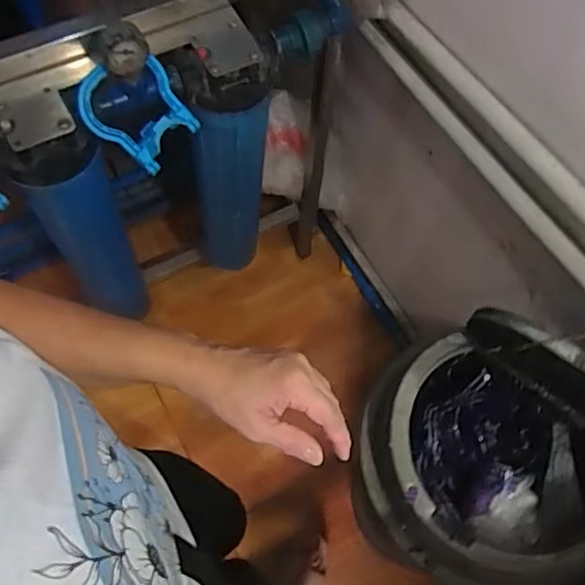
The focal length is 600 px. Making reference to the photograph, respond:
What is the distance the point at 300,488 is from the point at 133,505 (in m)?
1.071

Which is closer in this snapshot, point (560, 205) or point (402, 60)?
point (560, 205)

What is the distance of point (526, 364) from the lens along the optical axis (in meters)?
0.810

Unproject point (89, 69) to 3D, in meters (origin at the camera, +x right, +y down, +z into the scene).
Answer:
(-0.244, -0.267, 0.718)

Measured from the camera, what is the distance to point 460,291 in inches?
49.98

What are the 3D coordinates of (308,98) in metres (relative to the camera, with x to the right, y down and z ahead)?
(0.034, -0.414, 1.280)

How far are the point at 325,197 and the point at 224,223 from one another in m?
0.426

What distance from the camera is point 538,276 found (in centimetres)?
98.6

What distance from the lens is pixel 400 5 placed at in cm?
91.6

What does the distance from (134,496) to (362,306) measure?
121.6 centimetres

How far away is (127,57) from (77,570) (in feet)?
1.853

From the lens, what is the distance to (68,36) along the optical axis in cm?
71.6

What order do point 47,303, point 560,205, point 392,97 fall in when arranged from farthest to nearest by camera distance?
1. point 392,97
2. point 560,205
3. point 47,303

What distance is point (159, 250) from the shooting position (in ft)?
5.196

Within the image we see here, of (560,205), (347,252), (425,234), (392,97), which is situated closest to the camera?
(560,205)

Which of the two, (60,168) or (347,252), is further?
(347,252)

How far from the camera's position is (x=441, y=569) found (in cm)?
79.3

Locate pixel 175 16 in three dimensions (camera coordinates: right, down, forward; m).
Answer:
(-0.150, -0.353, 0.768)

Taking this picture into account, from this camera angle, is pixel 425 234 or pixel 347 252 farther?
pixel 347 252

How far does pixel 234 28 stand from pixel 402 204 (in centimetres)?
60.0

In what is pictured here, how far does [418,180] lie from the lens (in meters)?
1.163

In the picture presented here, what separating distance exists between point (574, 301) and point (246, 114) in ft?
1.913

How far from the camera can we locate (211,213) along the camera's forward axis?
3.437ft
